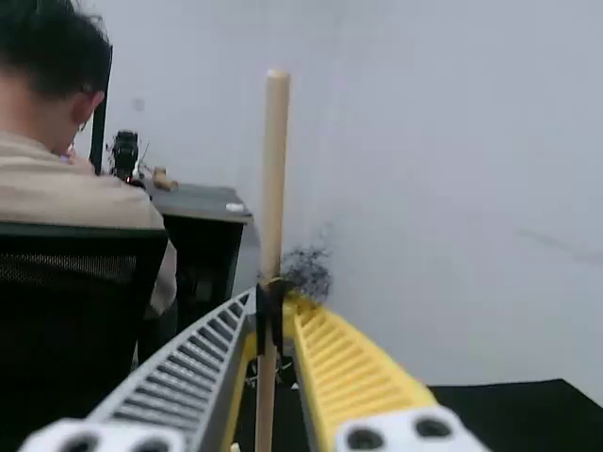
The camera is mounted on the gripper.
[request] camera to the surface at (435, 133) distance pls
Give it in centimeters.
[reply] The surface at (435, 133) sits about 116 cm away.
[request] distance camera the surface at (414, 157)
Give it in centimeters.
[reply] Approximately 123 cm.
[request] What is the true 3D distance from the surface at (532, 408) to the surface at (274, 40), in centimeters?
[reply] ~170 cm
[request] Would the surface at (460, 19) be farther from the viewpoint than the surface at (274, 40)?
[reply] No
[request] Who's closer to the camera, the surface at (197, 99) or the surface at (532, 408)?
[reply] The surface at (532, 408) is closer to the camera.
